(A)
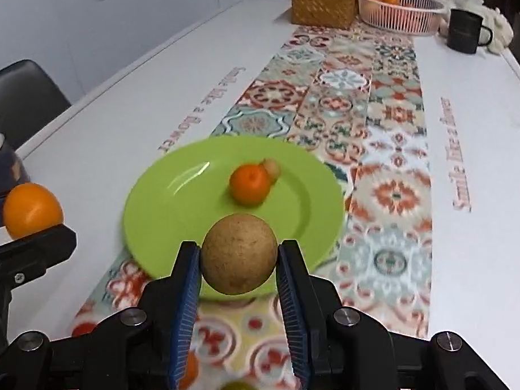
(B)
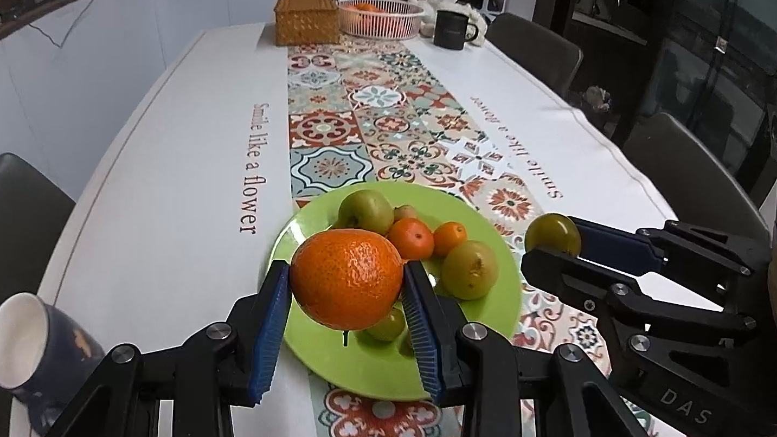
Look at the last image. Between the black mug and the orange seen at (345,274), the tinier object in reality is the orange.
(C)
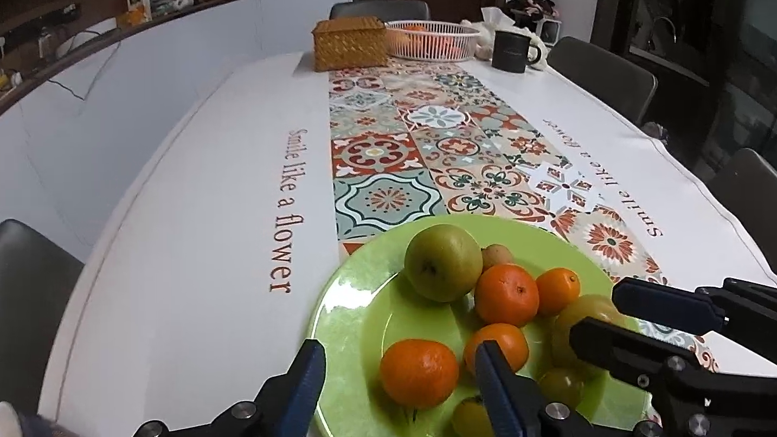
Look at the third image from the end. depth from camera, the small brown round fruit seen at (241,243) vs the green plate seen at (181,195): closer
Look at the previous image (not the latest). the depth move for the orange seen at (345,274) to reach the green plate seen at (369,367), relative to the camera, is farther
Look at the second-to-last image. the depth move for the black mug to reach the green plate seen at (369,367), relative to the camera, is closer
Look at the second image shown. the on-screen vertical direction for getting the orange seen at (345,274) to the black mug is up
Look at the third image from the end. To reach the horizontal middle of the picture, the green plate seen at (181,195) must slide right.
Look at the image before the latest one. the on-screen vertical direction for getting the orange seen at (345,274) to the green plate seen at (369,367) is down
